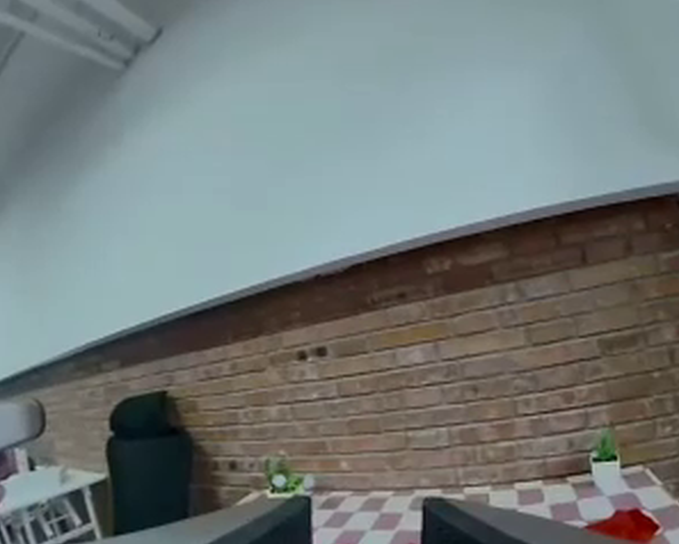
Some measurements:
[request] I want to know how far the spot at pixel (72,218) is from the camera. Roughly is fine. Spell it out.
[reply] one hundred fifty-six centimetres
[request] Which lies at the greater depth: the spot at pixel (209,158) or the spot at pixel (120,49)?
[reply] the spot at pixel (120,49)
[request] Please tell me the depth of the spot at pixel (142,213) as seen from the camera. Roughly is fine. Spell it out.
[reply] one hundred twenty-seven centimetres
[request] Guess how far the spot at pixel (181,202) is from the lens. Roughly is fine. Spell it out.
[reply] one hundred eighteen centimetres
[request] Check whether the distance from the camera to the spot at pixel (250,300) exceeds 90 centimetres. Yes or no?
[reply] yes
